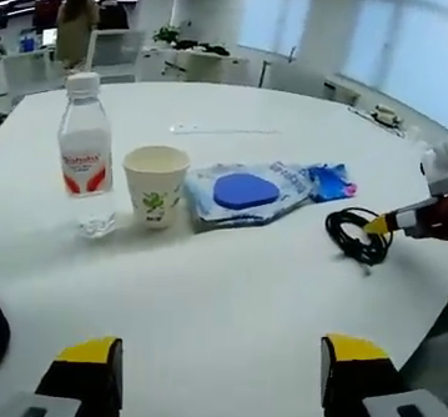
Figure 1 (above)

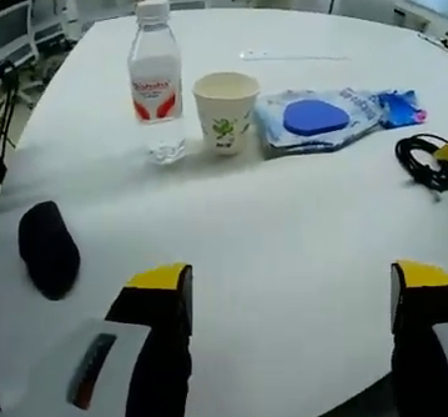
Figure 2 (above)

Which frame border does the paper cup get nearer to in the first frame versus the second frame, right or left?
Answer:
left
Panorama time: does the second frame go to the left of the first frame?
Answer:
yes
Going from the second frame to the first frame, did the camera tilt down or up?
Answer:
up
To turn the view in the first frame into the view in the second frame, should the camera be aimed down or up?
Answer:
down
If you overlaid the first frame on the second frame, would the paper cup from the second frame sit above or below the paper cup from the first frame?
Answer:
above
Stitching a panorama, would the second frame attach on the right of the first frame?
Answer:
no
